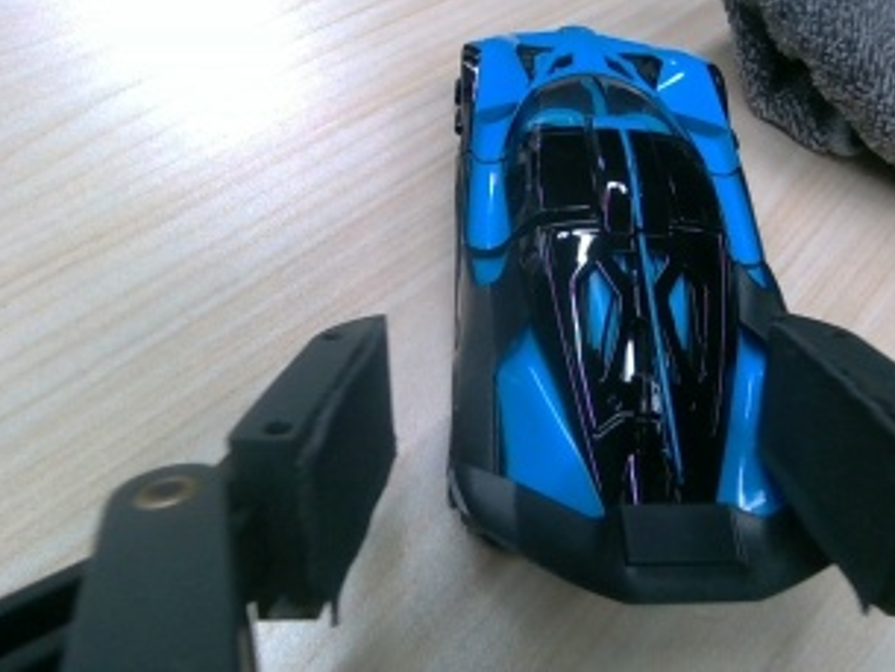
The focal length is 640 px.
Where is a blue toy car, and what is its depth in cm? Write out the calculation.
Pixel: (617, 294)
Endpoints: (459, 313), (776, 313)
Size in pixels = 776 - 459 = 317 px
Physical size ~ 6.0 cm
Distance = focal length * physical size / size in pixels = 640 * 6.0 / 317 = 12.1 cm
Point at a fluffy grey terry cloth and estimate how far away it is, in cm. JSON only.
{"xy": [861, 74], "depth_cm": 16.3}
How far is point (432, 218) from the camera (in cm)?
15.8
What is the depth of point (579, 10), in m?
0.21
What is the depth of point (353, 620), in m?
0.11
